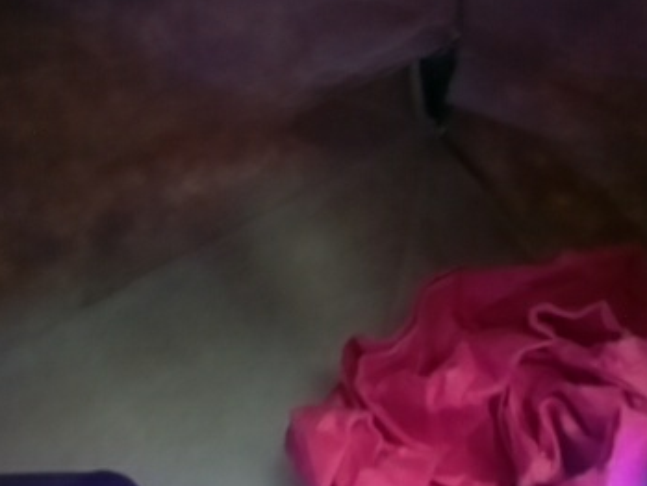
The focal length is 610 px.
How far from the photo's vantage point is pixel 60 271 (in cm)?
11.0

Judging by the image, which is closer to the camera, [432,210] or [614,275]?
[614,275]

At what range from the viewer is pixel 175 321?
4.31 inches

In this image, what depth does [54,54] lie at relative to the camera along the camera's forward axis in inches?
3.33

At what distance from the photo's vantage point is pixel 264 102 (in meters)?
0.102

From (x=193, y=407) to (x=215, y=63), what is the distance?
2.15 inches

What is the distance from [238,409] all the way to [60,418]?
0.030 m

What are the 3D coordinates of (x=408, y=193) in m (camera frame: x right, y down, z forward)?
(0.016, -0.010, 0.120)

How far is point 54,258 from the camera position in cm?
10.9

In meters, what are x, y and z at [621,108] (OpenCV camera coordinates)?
(0.045, -0.021, 0.090)

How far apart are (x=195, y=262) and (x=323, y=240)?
0.079 feet

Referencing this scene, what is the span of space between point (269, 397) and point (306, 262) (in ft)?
0.085

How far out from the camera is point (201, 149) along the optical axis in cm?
10.8

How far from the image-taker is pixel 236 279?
11.3cm

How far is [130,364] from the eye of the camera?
0.348 ft

